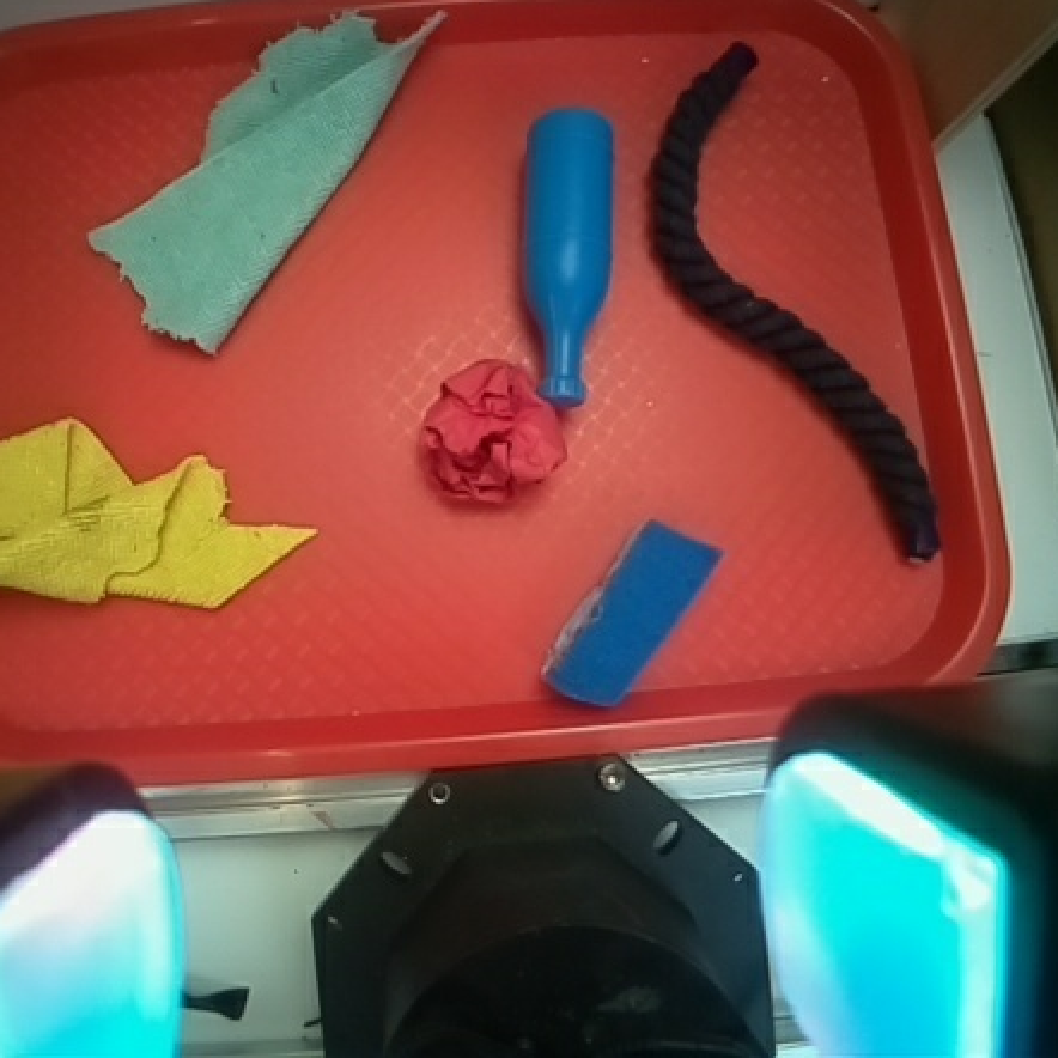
### what length is the blue bottle seen at 568,233
A rough figure will do. Tell me briefly.
Maybe 11cm.

### Does the blue bottle seen at 568,233 surpass 5cm in width?
Nope.

### What's the range from the camera to the blue bottle seen at 568,233? A rough figure will do. Tell me briefly.
27cm from the camera.

